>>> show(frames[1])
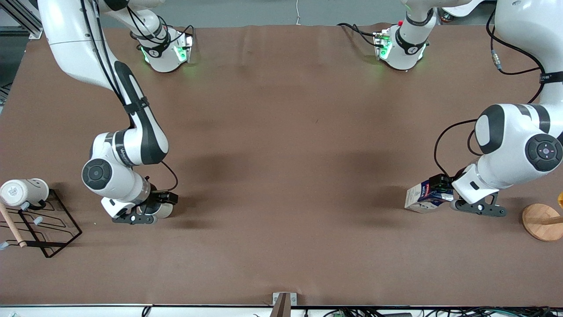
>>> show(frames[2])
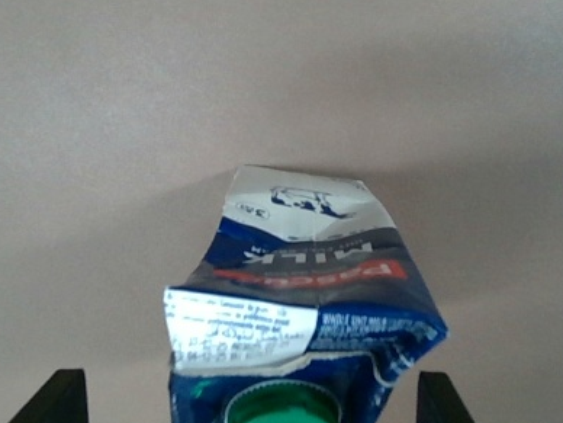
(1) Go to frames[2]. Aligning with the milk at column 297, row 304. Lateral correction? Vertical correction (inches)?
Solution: right 0.5 and up 1.5
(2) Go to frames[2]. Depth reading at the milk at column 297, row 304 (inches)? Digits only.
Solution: 5.3
